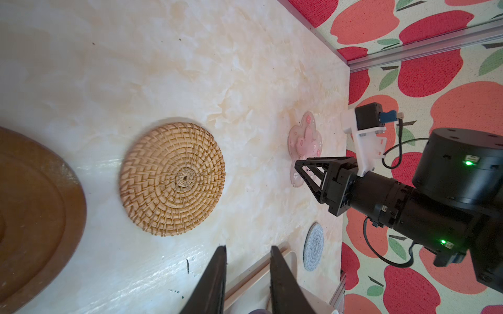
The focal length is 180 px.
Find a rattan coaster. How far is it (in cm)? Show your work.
Pixel: (173, 179)
Edges: (120, 198), (223, 160)
Size in pixels = sqrt((223 - 120)^2 + (198 - 160)^2) = 110 px
Real size ≈ 10.6 cm
Depth = focal length * real size / size in pixels = 180 * 10.6 / 110 = 17.3 cm
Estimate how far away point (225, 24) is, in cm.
21.4
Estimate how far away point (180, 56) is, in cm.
17.7
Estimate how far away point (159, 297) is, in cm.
17.7
